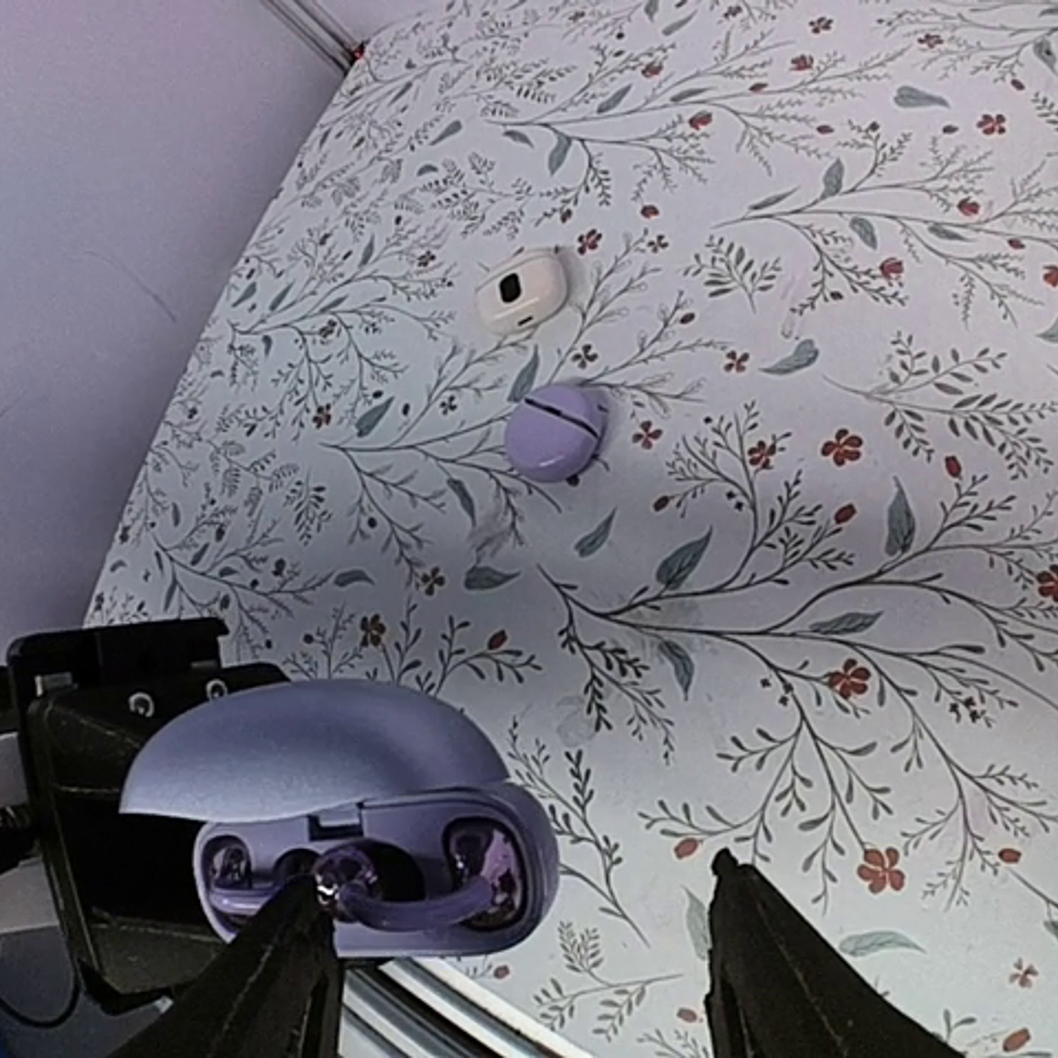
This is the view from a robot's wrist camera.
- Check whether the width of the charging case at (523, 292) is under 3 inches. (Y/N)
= Y
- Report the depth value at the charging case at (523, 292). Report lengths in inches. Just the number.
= 15.4
